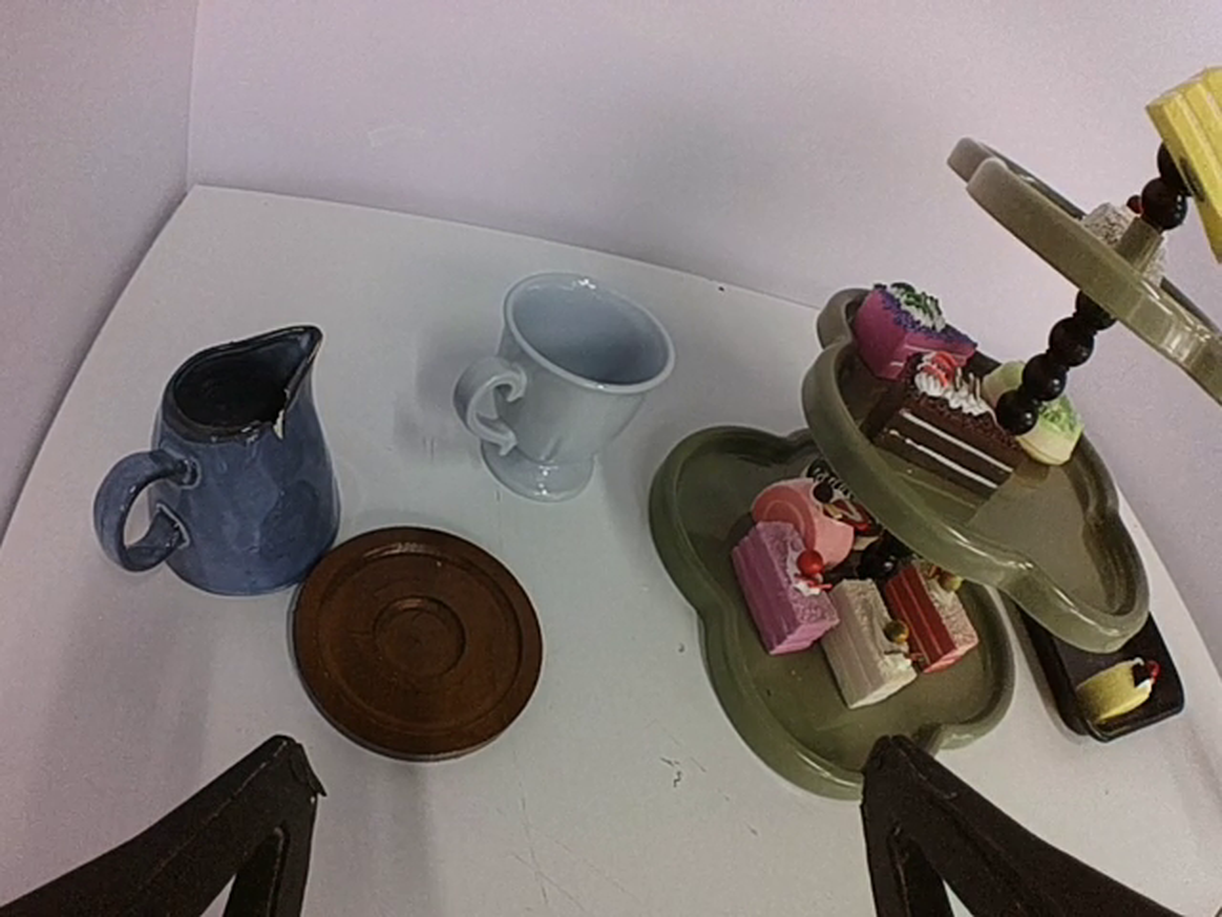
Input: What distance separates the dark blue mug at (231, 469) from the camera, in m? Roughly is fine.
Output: 0.22 m
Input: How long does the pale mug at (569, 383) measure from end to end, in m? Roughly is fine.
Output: 0.12 m
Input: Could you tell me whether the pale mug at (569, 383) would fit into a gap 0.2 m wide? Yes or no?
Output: Yes
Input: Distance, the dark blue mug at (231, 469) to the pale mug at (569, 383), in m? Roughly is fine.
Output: 0.15 m
